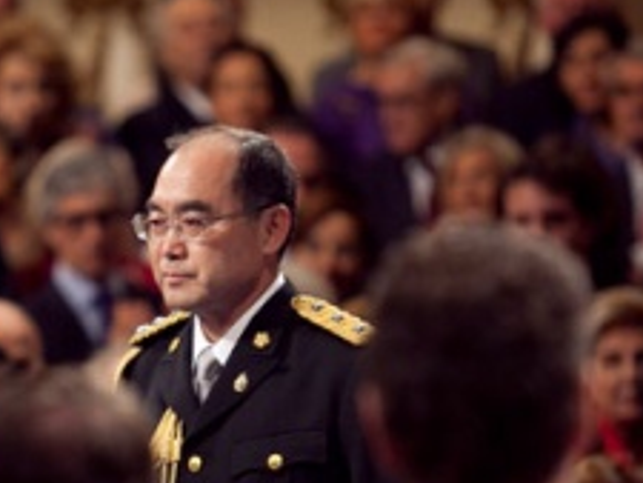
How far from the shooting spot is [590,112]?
57.9 feet

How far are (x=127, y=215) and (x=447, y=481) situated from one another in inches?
411

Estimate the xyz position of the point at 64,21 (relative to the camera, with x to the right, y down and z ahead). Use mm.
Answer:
(-921, -788, 21122)

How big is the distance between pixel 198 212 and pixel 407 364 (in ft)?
14.4

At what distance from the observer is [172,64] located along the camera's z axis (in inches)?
718

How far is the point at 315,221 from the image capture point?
15.9 m

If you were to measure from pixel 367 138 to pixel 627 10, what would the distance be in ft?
6.49

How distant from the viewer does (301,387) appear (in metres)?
9.65

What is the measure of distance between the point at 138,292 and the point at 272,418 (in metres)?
6.15

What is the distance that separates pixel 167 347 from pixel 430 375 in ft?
15.5

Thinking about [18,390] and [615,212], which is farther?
[615,212]

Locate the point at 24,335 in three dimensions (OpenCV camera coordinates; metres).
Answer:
(-0.71, 0.22, 14.03)

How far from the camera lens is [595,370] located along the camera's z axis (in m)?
14.4

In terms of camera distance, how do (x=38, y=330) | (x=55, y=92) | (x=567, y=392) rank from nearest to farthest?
(x=567, y=392)
(x=38, y=330)
(x=55, y=92)

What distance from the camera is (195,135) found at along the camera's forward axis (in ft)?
33.0

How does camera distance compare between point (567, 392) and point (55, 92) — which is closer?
point (567, 392)

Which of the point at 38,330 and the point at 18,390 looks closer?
the point at 18,390

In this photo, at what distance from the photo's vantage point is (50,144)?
17.9m

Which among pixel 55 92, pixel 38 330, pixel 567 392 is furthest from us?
pixel 55 92

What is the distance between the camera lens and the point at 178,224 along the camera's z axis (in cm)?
980

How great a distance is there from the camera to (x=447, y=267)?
17.8 ft

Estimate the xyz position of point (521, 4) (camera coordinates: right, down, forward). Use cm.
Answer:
(67, -80, 1989)

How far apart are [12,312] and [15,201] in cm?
315
